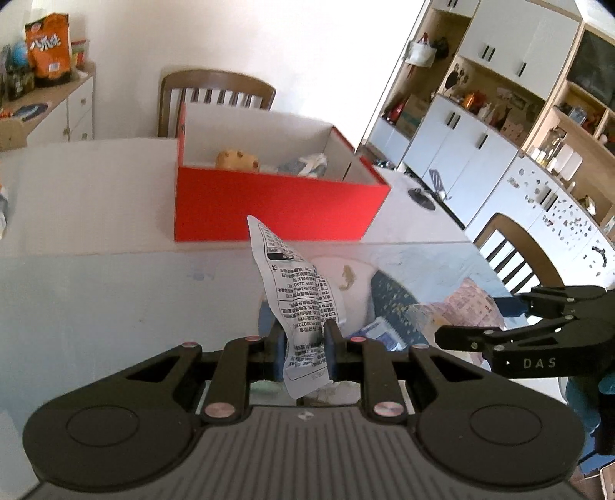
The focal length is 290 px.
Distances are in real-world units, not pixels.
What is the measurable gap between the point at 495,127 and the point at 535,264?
1.87 metres

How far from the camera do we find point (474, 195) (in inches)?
79.21

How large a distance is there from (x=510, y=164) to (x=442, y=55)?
1.58m

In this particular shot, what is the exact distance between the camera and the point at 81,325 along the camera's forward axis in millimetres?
215

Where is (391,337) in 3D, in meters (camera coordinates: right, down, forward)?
(0.103, 0.096, 0.319)

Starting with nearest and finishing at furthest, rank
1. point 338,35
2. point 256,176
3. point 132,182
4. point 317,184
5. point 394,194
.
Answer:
point 256,176, point 317,184, point 132,182, point 394,194, point 338,35

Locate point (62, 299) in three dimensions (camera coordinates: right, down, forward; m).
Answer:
(-0.257, 0.046, 0.222)

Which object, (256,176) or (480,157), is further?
(480,157)

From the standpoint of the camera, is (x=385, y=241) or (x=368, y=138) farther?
(x=368, y=138)

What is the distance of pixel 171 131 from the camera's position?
1005mm

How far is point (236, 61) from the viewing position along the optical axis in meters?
0.93

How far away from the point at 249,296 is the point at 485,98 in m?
2.88

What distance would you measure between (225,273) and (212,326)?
72 mm

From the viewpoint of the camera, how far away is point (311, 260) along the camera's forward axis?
38.9cm

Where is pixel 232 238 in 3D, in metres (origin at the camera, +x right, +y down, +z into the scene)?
(-0.092, -0.023, 0.360)

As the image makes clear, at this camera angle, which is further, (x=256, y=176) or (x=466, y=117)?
(x=466, y=117)

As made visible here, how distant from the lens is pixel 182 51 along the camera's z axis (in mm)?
810

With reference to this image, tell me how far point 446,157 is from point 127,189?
8.252ft

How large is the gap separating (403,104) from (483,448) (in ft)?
10.41

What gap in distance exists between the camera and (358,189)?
0.36 meters

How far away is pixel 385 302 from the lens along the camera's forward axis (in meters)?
0.38

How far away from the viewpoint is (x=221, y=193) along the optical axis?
11.75 inches

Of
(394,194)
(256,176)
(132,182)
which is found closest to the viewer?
(256,176)
